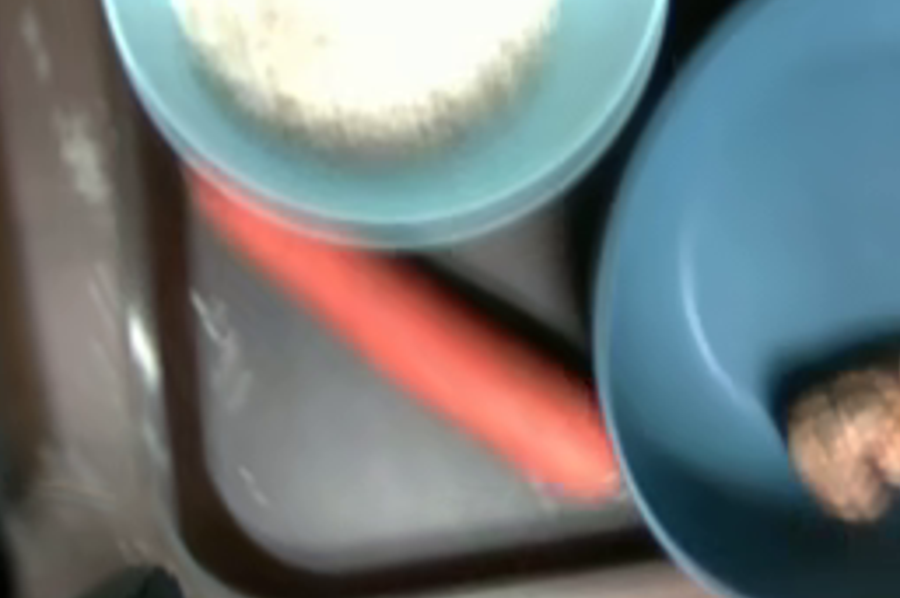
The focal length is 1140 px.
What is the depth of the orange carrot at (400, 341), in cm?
29.1
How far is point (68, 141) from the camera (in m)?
0.272
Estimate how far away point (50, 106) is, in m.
0.269
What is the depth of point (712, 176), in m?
0.320
